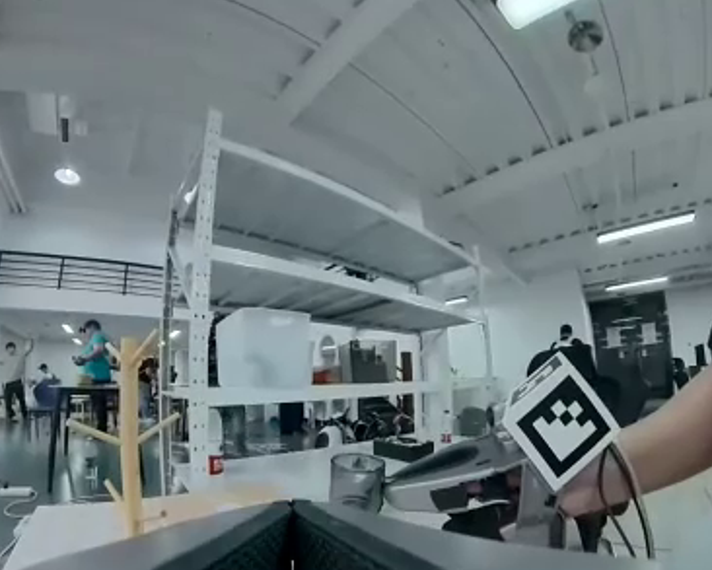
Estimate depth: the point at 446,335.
7.9 ft
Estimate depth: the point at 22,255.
11.2 ft
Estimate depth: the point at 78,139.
10.6 ft
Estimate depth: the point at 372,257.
6.6 ft
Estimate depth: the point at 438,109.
6.9 ft
